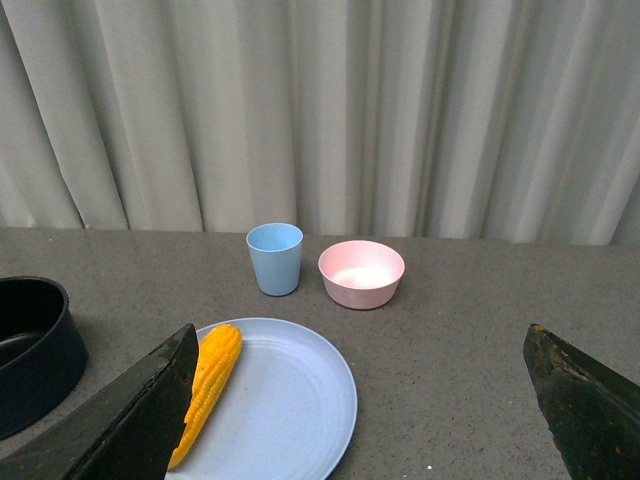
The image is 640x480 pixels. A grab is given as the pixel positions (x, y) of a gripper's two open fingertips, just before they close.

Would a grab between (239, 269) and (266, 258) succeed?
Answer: Yes

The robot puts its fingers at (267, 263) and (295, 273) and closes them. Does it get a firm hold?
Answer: No

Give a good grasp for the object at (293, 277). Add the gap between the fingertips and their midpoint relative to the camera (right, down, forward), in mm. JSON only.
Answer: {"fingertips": [[243, 267], [308, 263]], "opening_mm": 89, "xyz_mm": [-60, 28, 546]}

